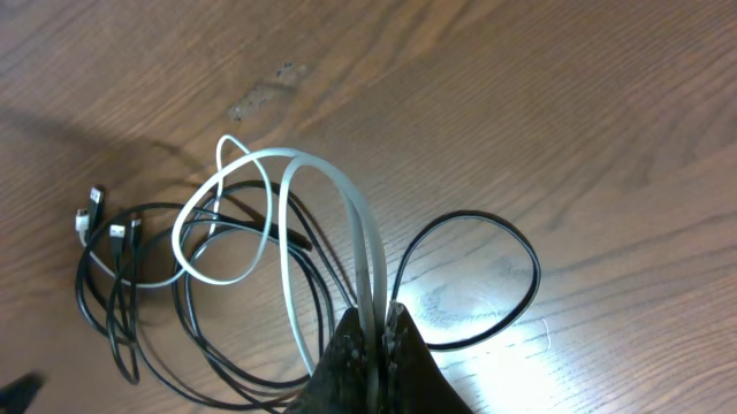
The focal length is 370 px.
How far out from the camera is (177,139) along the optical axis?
347mm

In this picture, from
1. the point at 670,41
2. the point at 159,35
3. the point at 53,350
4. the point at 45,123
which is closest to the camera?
the point at 670,41

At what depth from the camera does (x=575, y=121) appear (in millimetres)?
292

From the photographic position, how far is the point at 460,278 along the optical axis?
0.328 meters

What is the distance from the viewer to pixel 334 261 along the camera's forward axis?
34.3cm

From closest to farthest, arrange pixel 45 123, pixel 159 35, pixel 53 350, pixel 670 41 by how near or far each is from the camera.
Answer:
pixel 670 41 → pixel 159 35 → pixel 45 123 → pixel 53 350

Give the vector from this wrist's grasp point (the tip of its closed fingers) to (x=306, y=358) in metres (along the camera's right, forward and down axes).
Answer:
(-0.055, 0.257, 0.109)

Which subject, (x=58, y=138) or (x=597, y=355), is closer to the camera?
(x=597, y=355)

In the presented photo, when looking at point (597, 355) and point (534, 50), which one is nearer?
point (534, 50)

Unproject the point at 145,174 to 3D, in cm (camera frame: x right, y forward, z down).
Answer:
(-21.2, 35.8, -3.0)

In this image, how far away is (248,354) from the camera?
37.5 cm

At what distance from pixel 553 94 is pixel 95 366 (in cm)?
53.1

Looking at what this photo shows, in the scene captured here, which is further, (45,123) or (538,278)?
(45,123)

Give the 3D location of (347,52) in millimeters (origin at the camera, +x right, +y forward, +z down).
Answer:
(-15, 310, -128)

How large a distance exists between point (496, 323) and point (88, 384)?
445 millimetres

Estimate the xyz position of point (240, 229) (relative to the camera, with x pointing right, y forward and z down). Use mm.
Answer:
(-116, 346, 22)

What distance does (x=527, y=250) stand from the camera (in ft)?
1.027

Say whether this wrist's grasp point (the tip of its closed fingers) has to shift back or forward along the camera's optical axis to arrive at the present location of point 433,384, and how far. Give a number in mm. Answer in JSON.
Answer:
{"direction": "back", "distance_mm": 36}

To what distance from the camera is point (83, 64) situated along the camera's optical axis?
0.349m

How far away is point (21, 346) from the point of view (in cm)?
41.9

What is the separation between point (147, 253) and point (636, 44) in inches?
18.24

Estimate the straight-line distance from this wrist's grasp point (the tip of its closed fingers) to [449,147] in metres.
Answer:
0.242

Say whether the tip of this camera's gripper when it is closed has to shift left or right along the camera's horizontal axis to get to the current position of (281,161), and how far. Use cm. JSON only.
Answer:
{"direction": "left", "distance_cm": 7.4}

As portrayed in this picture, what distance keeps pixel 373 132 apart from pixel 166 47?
203 mm

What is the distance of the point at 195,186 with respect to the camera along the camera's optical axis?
1.157ft

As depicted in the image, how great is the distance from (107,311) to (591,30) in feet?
1.662

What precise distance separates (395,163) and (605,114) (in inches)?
6.59
